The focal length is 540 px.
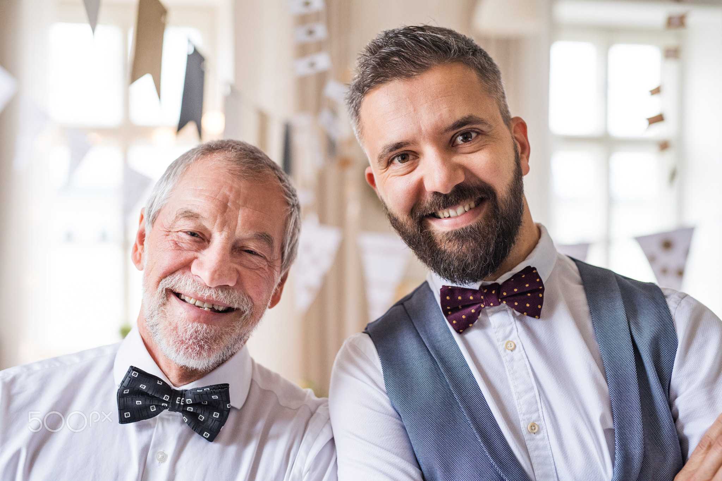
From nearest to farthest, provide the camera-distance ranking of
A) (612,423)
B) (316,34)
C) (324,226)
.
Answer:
(612,423), (316,34), (324,226)

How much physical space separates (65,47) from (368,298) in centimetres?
294

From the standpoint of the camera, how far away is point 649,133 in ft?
14.1

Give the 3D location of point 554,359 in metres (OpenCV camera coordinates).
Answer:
(0.43, 0.26, 1.21)

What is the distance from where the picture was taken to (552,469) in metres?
1.09

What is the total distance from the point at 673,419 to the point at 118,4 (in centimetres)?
452

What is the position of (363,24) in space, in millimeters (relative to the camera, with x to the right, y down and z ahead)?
(23, -1672, 4195)

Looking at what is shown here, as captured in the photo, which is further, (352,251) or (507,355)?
(352,251)

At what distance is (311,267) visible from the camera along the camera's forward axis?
3.85 metres

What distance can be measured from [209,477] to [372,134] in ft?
2.82

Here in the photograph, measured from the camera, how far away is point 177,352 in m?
1.23

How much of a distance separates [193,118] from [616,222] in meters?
3.58

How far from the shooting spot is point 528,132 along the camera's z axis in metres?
4.28

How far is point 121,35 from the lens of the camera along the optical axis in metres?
4.14

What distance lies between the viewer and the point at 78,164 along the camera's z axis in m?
2.73

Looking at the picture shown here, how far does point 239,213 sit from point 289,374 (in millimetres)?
2966

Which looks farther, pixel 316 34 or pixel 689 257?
pixel 689 257

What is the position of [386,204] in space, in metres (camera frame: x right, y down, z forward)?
(0.06, -0.09, 1.32)

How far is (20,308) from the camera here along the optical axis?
12.9ft

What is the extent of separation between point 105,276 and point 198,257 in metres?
3.25

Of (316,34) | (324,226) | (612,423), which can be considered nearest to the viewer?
(612,423)

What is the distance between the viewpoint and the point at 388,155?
4.09 ft
